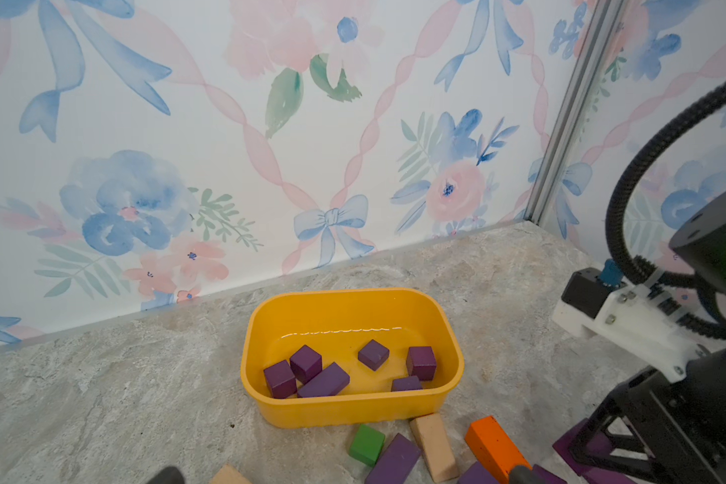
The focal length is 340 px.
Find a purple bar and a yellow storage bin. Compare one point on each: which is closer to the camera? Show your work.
Purple bar: pixel (332, 379), depth ≈ 39.5 cm
Yellow storage bin: pixel (332, 321), depth ≈ 47.2 cm
Compare the depths: 39.5 < 47.2
Answer: purple bar
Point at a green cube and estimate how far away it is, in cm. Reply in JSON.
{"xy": [369, 439], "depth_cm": 35.2}
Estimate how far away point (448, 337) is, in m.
0.40
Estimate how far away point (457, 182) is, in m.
0.67
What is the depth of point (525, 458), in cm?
35.4
